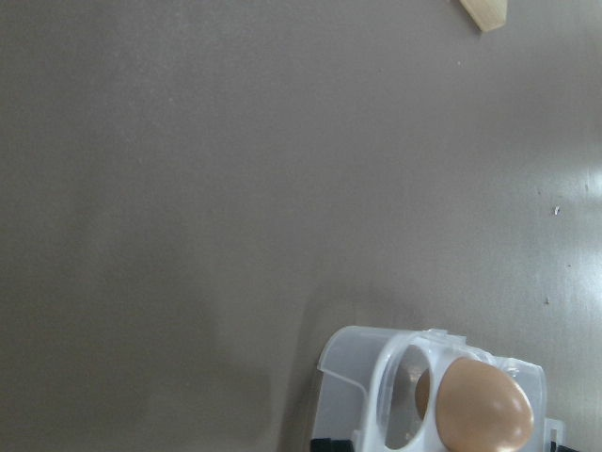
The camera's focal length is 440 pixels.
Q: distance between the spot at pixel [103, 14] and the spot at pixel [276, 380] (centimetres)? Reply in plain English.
That's roughly 14.0 centimeters.
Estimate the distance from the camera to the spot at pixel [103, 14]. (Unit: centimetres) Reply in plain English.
Looks like 13.1 centimeters.
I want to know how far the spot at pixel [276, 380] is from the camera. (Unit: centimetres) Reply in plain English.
Approximately 17.2 centimeters.
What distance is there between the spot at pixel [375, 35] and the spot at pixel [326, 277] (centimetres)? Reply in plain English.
Best guess: 12.8 centimeters.
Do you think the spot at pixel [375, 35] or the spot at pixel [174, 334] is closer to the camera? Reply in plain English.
Going with the spot at pixel [174, 334].
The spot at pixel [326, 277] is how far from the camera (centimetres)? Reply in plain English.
That's 19.5 centimeters.
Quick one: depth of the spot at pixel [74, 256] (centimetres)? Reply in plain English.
Somewhere near 12.3 centimeters.
